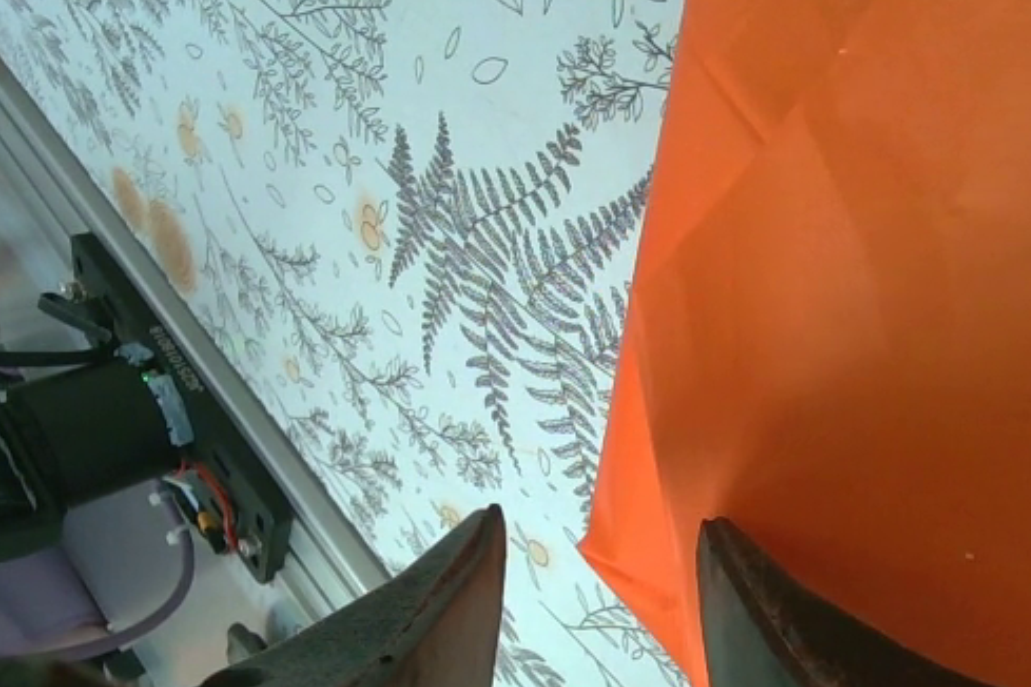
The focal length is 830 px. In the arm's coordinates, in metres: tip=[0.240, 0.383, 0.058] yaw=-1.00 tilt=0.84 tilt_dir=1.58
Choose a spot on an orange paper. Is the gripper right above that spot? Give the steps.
Orange paper: at (951, 331)
Going straight down, the gripper lands at: (694, 474)
Gap right in the picture ≈ 0.041 m
Gap up in the picture ≈ 0.039 m
Picture right, in the arm's axes = (cos(yaw), sin(yaw)) = (cos(-1.00), sin(-1.00)) = (0.540, -0.841)
Picture up, in the arm's axes = (-sin(yaw), cos(yaw)) = (0.841, 0.540)
Move = gap right × picture right + gap up × picture up = 0.041 × (0.540, -0.841) + 0.039 × (0.841, 0.540) = (0.055, -0.013) m
Target = tip + move = (0.240, 0.383) + (0.055, -0.013) = (0.295, 0.370) m
Length of the move = √(0.055² + (-0.013)²) = 0.057 m
Lined up (within 0.02 m)? 0.057 ≥ 0.02, so no
